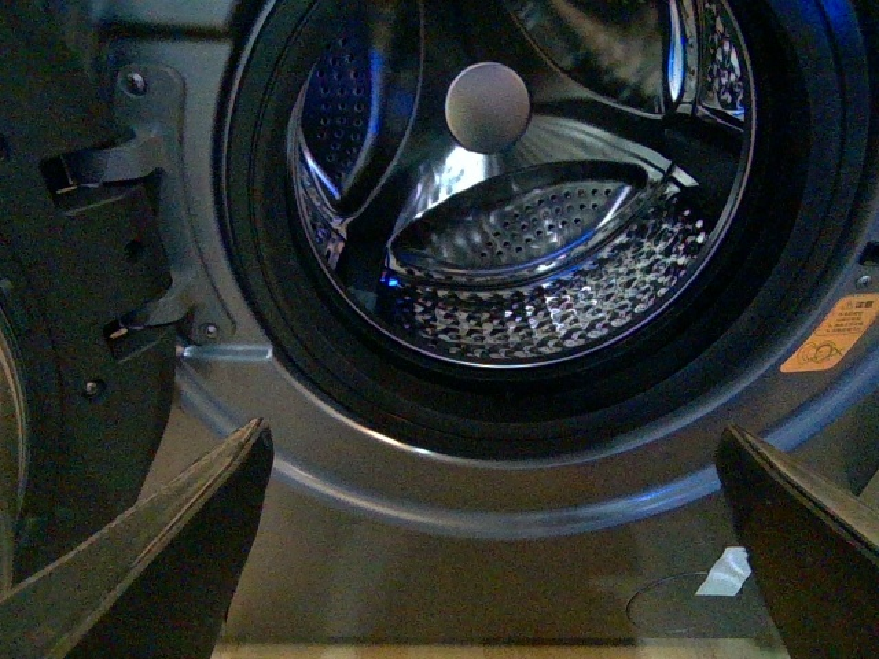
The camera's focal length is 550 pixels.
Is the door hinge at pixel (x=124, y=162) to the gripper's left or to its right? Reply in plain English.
In the photo, the door hinge at pixel (x=124, y=162) is found to the left of the gripper.
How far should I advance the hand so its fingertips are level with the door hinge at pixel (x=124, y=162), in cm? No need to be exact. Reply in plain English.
For the fingertips to be even with the door hinge at pixel (x=124, y=162), the arm must advance 19 cm.
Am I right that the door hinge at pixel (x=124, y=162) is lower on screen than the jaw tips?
No.
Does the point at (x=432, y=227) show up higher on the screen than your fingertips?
Yes.
